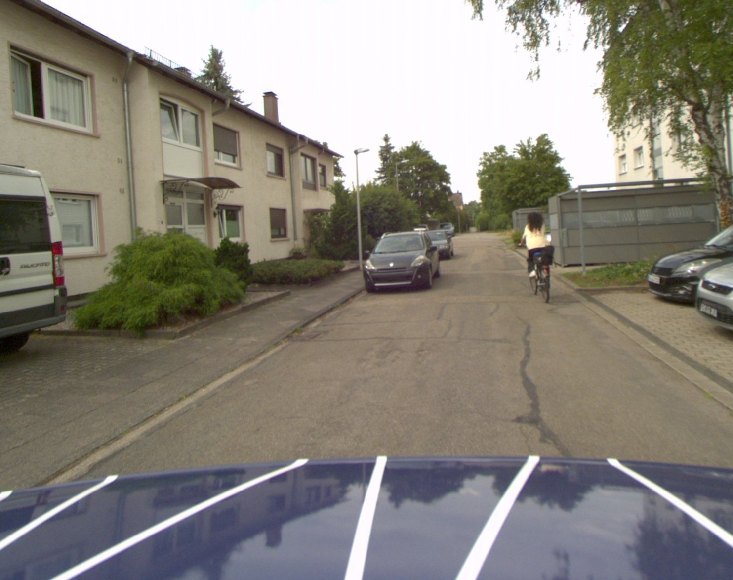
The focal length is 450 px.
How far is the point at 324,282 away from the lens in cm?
1346

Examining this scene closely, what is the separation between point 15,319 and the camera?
5.84 m

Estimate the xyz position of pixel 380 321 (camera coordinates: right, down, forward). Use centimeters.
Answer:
(28, 56, 871)

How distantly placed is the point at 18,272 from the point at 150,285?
1.87 meters

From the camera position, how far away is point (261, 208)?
18.1 metres

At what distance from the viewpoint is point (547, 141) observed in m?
31.4

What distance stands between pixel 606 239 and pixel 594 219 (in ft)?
2.33

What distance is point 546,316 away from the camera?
7.98 m

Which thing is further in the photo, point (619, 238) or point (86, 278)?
point (619, 238)

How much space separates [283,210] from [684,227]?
1510 centimetres

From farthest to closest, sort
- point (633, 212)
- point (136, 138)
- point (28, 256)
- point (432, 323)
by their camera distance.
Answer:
point (633, 212) → point (136, 138) → point (432, 323) → point (28, 256)

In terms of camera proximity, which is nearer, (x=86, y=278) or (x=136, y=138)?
(x=86, y=278)

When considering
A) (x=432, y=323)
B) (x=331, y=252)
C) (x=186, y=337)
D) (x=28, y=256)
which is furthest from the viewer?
(x=331, y=252)

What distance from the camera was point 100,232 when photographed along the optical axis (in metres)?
10.9

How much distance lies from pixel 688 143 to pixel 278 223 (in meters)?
15.2

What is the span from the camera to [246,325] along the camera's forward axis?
8.58 meters

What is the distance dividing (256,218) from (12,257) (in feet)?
40.1

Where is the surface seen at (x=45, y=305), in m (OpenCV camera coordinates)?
(-4.24, 0.17, 6.20)

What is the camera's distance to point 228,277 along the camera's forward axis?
32.0 feet

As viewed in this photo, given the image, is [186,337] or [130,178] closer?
[186,337]

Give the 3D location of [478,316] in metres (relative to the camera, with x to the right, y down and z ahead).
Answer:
(2.09, 0.46, 8.36)

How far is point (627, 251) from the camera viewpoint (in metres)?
13.4

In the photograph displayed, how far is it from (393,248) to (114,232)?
718 centimetres
